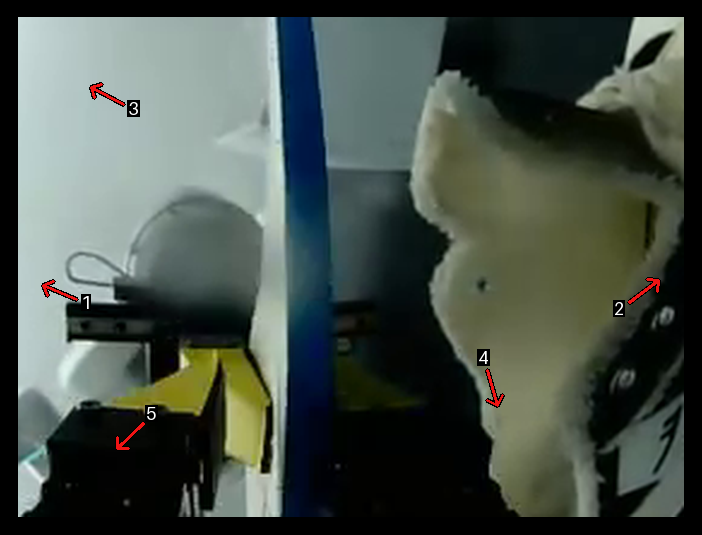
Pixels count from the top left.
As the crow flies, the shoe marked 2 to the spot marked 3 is 162.5cm.
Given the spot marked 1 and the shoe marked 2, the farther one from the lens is the spot marked 1.
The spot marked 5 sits 7.4cm from the camera.
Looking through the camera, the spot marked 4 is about 18.3cm away.
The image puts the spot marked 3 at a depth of 136.1cm.
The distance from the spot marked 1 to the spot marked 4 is 157.8cm.
